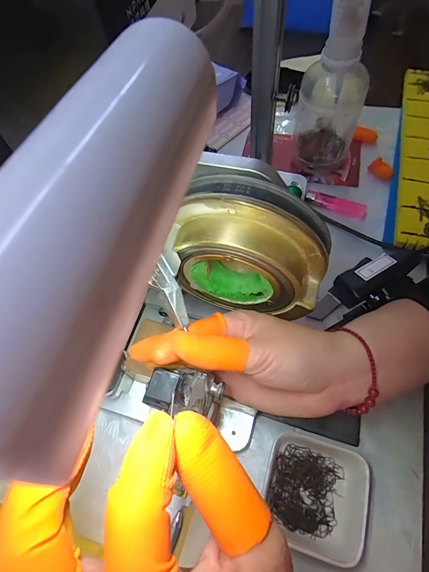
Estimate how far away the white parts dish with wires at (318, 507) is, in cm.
27.7
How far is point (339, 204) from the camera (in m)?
0.419
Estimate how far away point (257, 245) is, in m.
0.197
